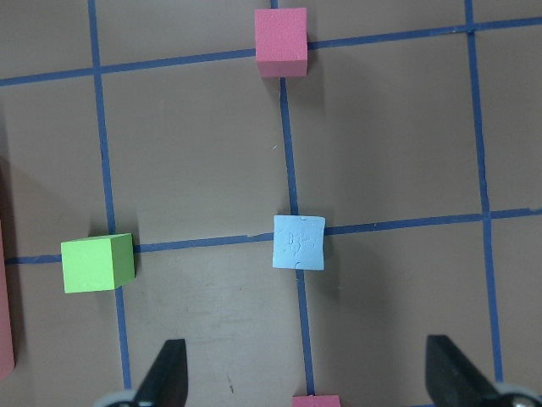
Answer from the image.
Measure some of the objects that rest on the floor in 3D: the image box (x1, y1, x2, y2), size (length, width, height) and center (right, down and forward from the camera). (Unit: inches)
- pink block: [255, 8, 307, 77]; [2.5, 2.3, 2.5]; [0.5, -7.4, 18.7] in
- green cube: [61, 233, 135, 293]; [2.6, 2.4, 2.5]; [-8.2, 2.8, 19.2] in

